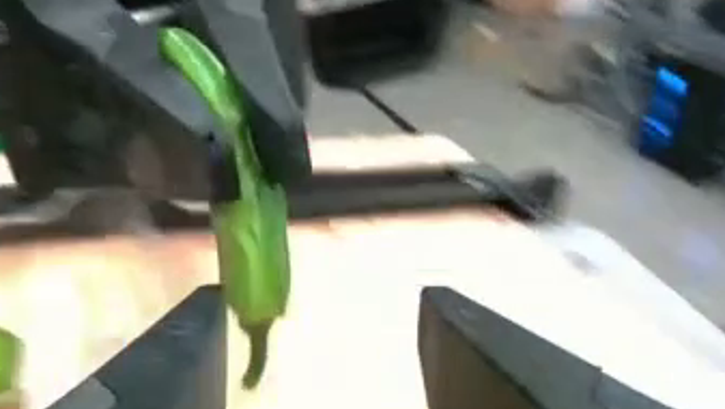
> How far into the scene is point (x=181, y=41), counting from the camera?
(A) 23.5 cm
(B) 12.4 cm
B
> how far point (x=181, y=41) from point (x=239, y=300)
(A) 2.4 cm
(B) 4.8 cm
B
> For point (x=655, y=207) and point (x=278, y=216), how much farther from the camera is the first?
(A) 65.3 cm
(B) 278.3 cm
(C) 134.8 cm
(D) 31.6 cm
B
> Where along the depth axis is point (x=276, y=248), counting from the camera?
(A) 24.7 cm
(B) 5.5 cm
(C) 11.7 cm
C
